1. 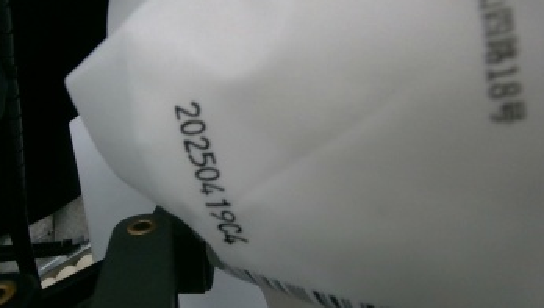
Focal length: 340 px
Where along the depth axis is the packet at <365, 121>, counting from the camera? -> Roughly 5.1cm
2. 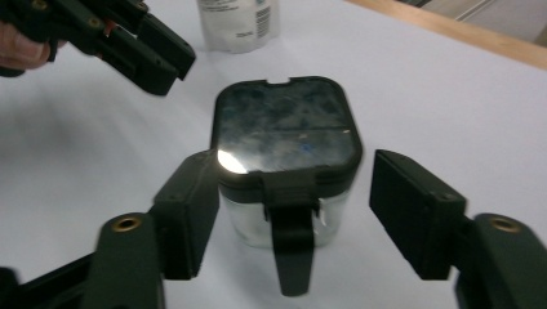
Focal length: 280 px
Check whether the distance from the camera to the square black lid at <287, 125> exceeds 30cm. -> No
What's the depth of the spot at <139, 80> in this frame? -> Roughly 18.4cm
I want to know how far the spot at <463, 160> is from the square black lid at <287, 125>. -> Roughly 17.2cm
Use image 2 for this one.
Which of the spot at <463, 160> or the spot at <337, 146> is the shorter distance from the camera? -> The spot at <337, 146>
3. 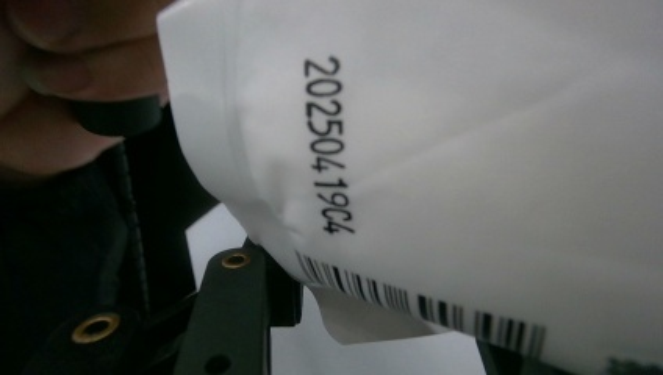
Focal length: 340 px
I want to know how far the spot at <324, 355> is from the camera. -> Roughly 20.3cm
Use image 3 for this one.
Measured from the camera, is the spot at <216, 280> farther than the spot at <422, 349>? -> No
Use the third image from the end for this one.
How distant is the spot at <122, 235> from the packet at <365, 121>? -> Roughly 6.1cm
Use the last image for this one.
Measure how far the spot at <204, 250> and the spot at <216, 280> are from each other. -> Roughly 30.3cm
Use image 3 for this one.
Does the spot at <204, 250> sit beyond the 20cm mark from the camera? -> Yes
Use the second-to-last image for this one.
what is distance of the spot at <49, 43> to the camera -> Roughly 18.7cm
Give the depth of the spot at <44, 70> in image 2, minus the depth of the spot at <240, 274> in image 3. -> 26.0cm
